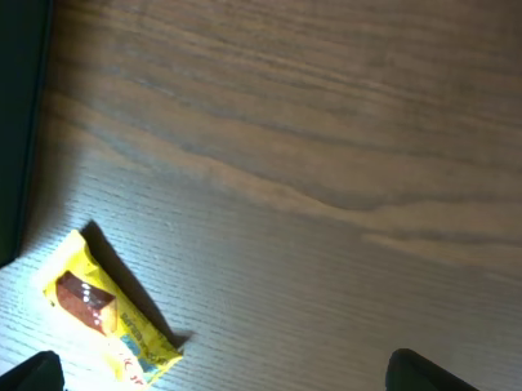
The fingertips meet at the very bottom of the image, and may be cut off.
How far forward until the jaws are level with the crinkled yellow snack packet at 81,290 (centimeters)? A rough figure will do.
roughly 16 centimeters

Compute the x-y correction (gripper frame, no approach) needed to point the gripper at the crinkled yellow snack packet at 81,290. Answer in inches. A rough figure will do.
left 4 inches, down 3 inches

